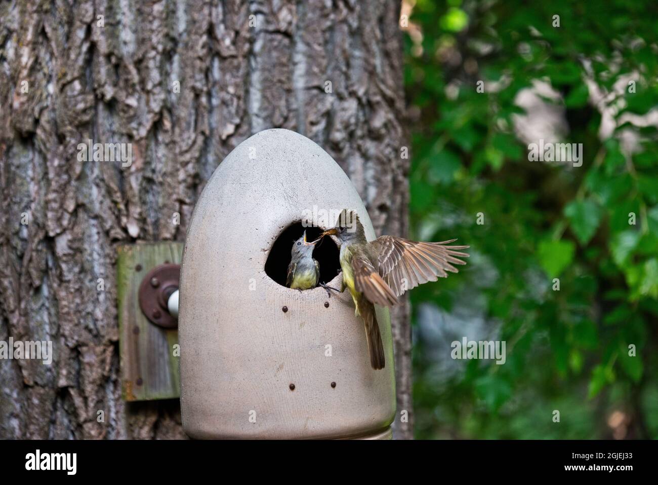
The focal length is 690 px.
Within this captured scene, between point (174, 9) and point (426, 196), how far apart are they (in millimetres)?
1522

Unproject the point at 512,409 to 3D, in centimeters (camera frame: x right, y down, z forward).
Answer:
(156, 141, 584)

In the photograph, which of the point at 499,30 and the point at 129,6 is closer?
the point at 129,6

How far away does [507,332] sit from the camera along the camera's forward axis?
12.2 feet

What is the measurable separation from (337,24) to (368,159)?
0.57 metres

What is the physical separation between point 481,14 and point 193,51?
303 centimetres

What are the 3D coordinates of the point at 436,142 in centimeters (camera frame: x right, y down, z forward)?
(57, -53, 365)

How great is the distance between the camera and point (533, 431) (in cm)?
600

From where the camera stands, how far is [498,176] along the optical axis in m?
5.18

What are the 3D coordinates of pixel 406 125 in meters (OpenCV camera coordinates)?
(0.36, -0.54, 3.21)

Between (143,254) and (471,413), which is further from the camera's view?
(471,413)

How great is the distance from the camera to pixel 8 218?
2730mm

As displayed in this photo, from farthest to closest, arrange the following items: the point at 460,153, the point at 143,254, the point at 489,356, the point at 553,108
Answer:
the point at 553,108
the point at 460,153
the point at 489,356
the point at 143,254

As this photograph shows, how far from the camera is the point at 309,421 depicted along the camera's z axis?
197cm

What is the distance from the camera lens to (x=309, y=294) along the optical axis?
6.65ft

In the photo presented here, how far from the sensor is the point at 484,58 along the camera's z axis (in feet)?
16.8

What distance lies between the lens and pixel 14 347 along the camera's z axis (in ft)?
8.81

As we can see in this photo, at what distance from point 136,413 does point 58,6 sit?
161 cm

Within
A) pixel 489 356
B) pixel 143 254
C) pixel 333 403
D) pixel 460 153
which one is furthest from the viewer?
pixel 460 153

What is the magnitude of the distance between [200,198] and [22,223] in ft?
3.09

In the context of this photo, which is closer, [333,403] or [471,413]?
[333,403]

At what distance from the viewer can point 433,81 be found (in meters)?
4.18
